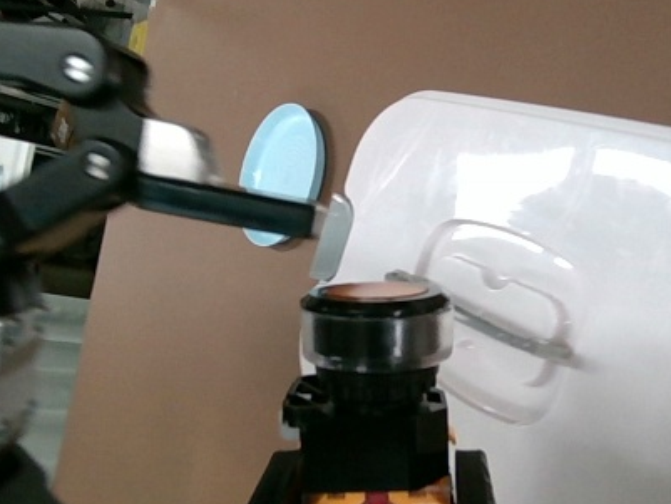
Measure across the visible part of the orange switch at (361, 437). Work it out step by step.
Real size: about 3.2 cm
Endpoints: (302, 440), (449, 435)
Apparent size = sqrt((449 - 302)^2 + (440 - 435)^2) = 147 px
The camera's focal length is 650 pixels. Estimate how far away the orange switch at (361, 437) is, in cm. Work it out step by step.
Depth = focal length * real size / apparent size = 650 * 3.2 / 147 = 14.1 cm
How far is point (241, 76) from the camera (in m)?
0.989
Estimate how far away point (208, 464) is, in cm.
86.9
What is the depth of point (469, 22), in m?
0.636
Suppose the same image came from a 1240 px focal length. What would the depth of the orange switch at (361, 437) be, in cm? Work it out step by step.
Depth = focal length * real size / apparent size = 1240 * 3.2 / 147 = 27.0 cm
